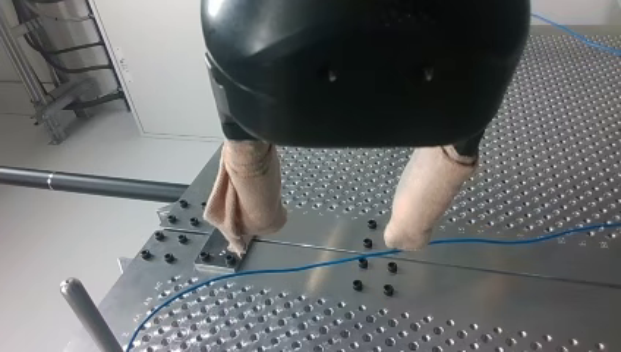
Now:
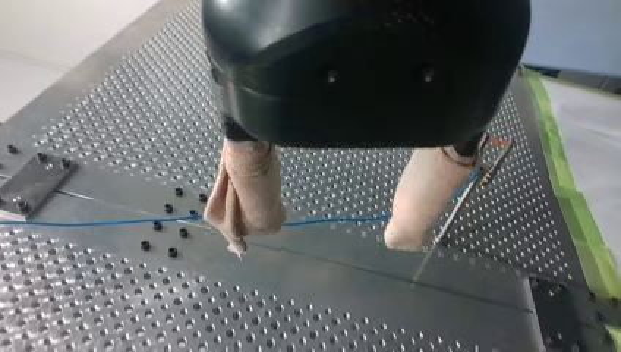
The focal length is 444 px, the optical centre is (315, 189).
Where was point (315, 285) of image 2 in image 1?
[569, 313]
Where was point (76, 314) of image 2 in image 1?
out of view
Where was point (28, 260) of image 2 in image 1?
[247, 313]
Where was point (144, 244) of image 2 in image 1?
[356, 284]
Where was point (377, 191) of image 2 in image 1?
[598, 193]
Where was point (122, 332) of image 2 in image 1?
out of view
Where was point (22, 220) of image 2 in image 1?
[232, 273]
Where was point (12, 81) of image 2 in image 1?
[162, 158]
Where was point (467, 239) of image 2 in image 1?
out of view
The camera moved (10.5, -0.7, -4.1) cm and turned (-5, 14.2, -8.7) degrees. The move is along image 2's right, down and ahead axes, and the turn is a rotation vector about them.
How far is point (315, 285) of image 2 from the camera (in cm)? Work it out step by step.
Same point in image 1: (569, 313)
Lens distortion: small
With the camera's turn undone = (569, 313) rotated by (5, -14.2, 8.7) degrees = (420, 287)
Disparity in x = 420 - 315 = 105 px
Pixels from centre = 420 - 315 = 105 px
Depth = (focal length * move right - pixels from centre * move ahead) / disparity = (444 * 10.5 - 105 * (-4.1)) / 105 = (4662 - (-430.5)) / 105 = 5092.5 / 105 = 48.5 cm
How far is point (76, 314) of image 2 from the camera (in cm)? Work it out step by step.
Same point in image 1: out of view, so can't triangulate
Depth by eye: about 41.9 cm
